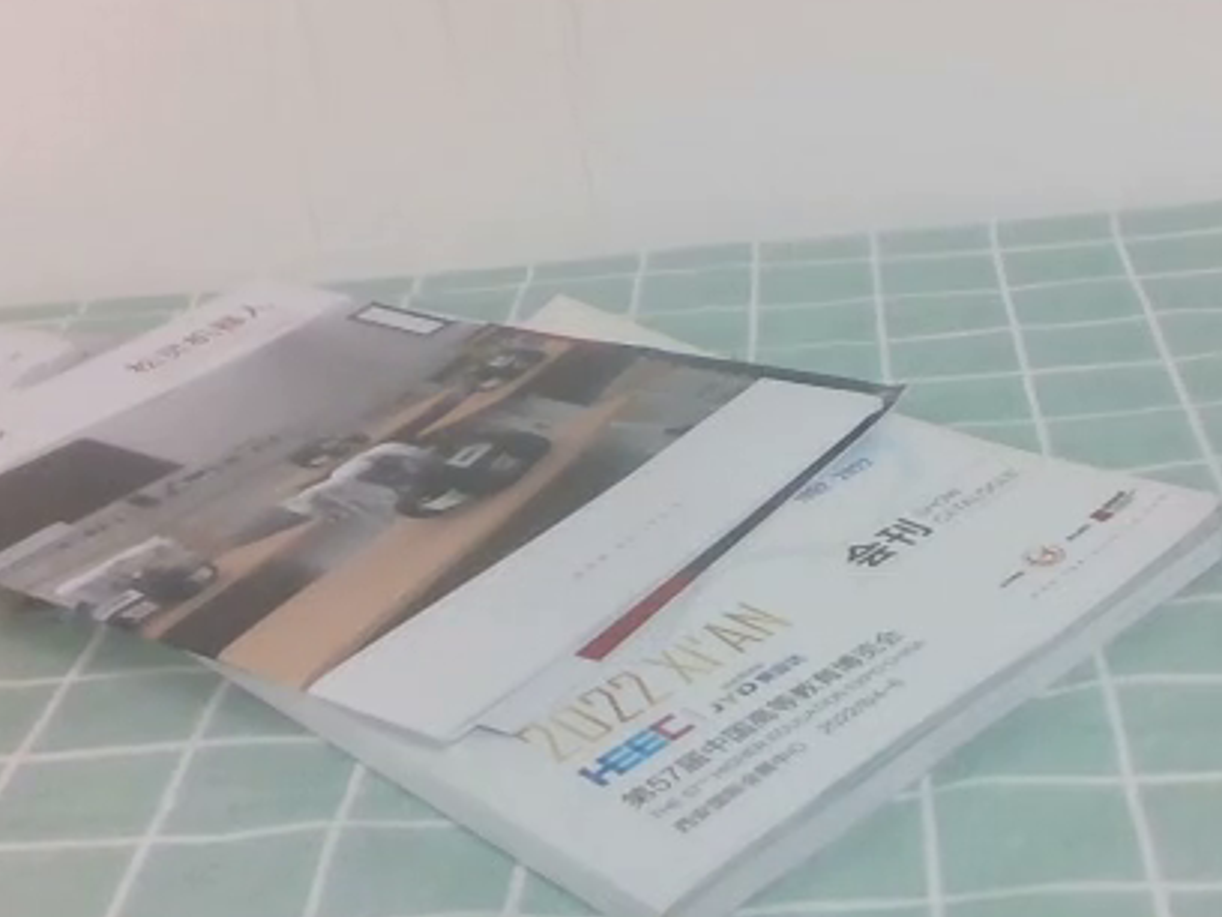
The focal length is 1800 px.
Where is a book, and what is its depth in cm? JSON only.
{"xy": [944, 570], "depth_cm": 50.1}
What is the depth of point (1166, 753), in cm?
44.0
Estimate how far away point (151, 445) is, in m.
0.62
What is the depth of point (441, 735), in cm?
45.0
